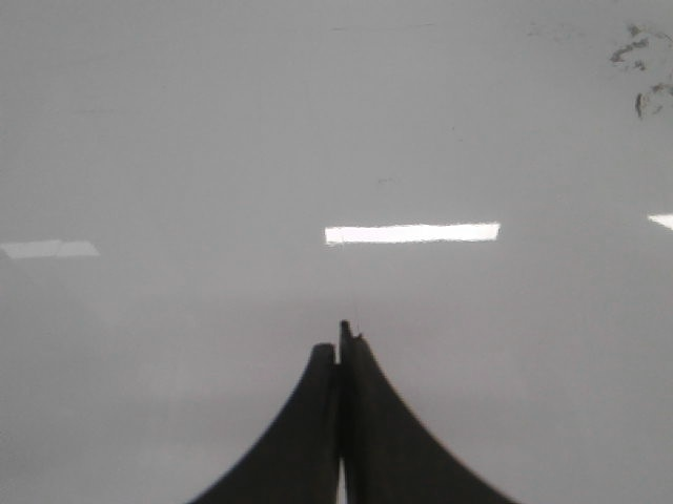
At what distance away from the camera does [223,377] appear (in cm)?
32.5

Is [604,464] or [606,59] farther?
[606,59]

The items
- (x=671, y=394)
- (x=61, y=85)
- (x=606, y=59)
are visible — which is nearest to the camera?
(x=671, y=394)

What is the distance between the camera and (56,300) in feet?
1.11

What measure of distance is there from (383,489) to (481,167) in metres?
0.28

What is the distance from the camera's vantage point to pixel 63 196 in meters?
0.34

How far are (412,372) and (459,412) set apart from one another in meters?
0.04

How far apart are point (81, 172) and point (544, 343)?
0.31 metres

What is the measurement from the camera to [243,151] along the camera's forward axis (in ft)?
1.10

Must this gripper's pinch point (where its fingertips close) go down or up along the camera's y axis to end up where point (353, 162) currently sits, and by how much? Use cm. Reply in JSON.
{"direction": "up", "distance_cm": 8.1}

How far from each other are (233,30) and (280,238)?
141mm

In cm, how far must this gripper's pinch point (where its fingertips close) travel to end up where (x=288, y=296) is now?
21.1

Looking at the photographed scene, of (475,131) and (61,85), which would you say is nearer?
(475,131)

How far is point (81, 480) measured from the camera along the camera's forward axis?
0.33 meters

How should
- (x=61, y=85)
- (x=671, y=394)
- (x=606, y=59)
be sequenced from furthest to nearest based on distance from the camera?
1. (x=61, y=85)
2. (x=606, y=59)
3. (x=671, y=394)

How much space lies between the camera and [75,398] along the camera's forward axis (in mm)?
332

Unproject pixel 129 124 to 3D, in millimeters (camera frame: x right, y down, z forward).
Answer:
(-134, -76, 342)

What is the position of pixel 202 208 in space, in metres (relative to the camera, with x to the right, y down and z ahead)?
(-0.084, -0.020, 0.334)

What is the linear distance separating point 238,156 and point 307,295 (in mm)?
100

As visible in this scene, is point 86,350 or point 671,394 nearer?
point 671,394

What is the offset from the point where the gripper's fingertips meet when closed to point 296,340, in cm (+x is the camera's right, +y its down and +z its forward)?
(-2.6, 3.1, 20.6)

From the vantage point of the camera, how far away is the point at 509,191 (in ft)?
1.05

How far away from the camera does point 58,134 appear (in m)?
0.34

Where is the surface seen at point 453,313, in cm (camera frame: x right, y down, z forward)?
(7.3, 4.5, 31.6)

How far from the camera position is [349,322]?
12.61 inches

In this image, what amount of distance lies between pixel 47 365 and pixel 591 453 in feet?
1.10

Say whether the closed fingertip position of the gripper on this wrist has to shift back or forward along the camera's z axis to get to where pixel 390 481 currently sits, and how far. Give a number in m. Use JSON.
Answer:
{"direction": "back", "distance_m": 0.052}
